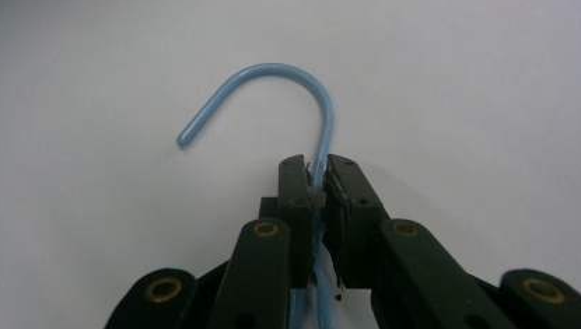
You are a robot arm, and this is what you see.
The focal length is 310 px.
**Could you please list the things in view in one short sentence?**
A black gripper is holding a blue, hook-shaped item in front of a plain pale surface.

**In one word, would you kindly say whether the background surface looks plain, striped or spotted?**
Plain

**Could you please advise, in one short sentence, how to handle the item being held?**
Please keep a steady grip on its straight part and avoid bending the curved end.

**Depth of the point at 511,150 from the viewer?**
11.6 centimetres

